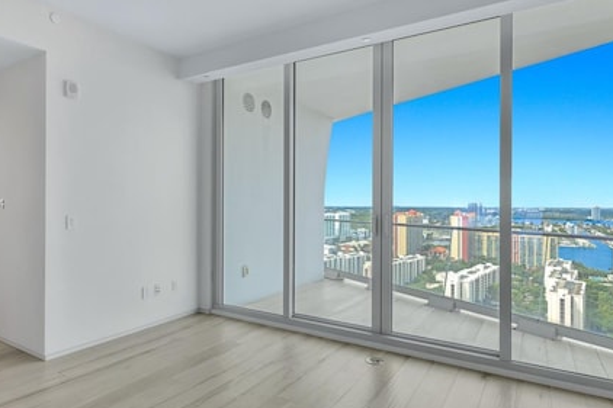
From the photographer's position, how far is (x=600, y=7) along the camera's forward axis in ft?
9.34

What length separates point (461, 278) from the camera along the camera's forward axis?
3325 millimetres

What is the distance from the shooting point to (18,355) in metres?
3.20

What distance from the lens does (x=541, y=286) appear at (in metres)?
3.01

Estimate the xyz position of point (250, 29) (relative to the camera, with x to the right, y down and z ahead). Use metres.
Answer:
(-0.53, -1.61, 3.66)

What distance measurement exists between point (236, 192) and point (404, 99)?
6.80 feet

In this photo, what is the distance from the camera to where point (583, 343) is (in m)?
2.91

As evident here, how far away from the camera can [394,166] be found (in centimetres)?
356

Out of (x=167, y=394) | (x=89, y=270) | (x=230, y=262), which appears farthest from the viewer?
(x=230, y=262)

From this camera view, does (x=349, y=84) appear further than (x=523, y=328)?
Yes

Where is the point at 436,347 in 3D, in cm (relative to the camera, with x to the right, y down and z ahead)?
(104, 116, 330)

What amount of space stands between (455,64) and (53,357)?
13.4 feet

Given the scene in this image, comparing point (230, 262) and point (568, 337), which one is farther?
point (230, 262)

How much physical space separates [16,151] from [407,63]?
3.49 m

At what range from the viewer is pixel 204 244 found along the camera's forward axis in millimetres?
4575

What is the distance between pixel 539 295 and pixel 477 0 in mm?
2149

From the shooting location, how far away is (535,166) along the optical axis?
3.02 meters

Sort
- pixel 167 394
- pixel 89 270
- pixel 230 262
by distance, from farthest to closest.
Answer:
pixel 230 262, pixel 89 270, pixel 167 394

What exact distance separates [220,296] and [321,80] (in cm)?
262

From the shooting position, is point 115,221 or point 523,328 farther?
point 115,221

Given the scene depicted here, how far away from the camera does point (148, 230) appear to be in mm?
4013

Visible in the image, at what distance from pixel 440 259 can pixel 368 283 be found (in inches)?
26.9

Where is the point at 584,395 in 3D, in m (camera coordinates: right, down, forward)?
(1.83, 1.27, 2.75)
